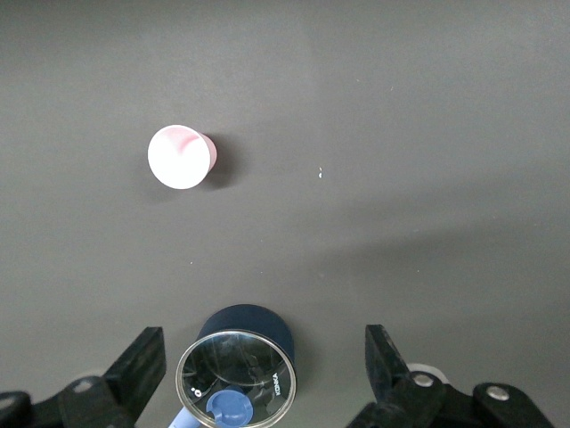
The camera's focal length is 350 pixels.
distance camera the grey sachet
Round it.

not found

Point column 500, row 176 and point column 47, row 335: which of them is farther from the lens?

point column 47, row 335

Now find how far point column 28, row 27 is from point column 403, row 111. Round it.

~0.52 metres

